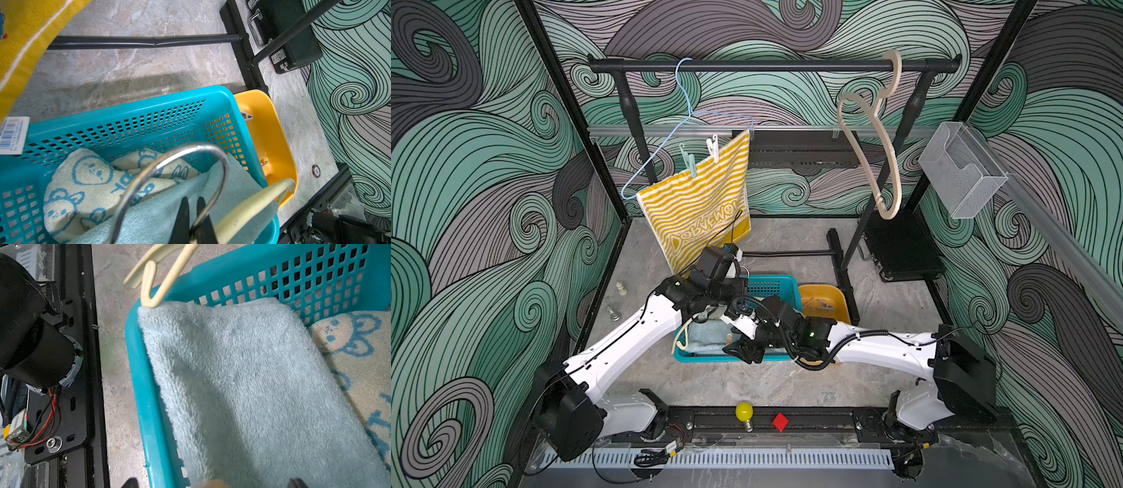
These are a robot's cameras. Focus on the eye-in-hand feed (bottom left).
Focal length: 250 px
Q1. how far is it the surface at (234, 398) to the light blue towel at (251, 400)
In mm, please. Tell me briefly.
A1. distance from the surface at (234, 398) to the light blue towel at (251, 400) is roughly 12 mm

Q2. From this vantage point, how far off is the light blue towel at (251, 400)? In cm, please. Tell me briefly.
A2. The distance from the camera to the light blue towel at (251, 400) is 17.1 cm.

